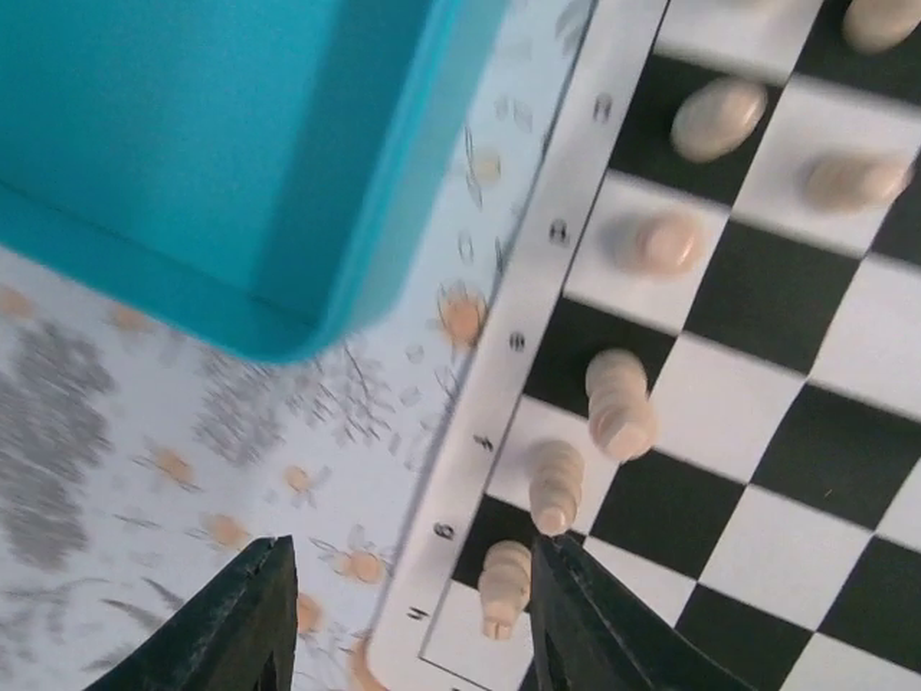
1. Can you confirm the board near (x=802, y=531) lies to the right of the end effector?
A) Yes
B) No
A) Yes
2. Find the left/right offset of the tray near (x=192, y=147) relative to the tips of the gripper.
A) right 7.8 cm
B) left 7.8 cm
B) left 7.8 cm
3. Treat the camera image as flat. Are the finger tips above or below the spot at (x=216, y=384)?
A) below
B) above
A) below
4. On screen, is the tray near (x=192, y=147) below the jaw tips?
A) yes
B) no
B) no
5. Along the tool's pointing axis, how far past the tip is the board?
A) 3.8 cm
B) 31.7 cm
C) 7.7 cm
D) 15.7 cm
C) 7.7 cm
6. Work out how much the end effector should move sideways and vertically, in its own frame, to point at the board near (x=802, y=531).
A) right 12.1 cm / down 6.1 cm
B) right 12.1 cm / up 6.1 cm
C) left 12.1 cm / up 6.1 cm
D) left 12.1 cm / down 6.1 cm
A) right 12.1 cm / down 6.1 cm
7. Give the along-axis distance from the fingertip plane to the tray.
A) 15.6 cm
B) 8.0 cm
A) 15.6 cm
